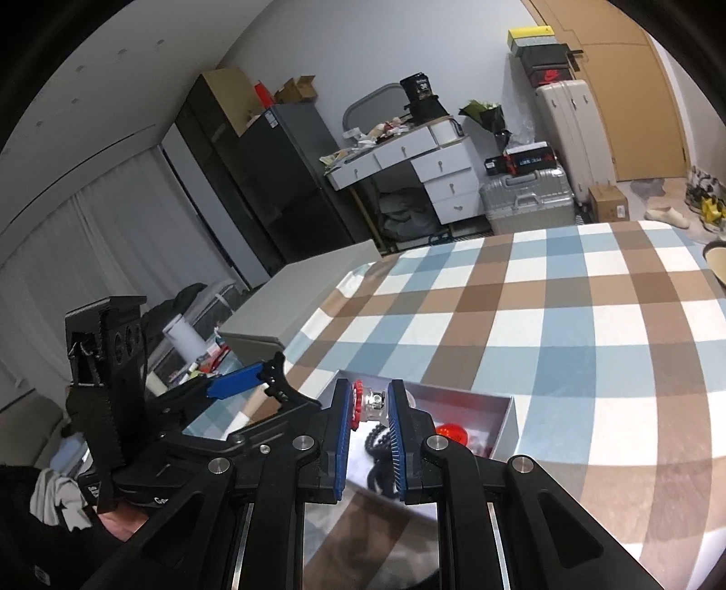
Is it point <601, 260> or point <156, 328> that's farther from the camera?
Given point <601, 260> and point <156, 328>, the farther one from the lens is point <156, 328>.
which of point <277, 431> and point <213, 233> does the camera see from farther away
Of the pair point <277, 431> and point <213, 233>, the one farther out is point <213, 233>.
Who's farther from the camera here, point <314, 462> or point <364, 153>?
Looking at point <314, 462> and point <364, 153>, the one further back is point <364, 153>.
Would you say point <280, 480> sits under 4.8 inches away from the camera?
yes
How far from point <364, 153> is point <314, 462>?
In the real scene, point <314, 462> and point <364, 153> are separated by 72 inches, point to point.
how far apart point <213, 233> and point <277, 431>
distance from point <213, 233> to point <277, 431> is roughly 132 inches
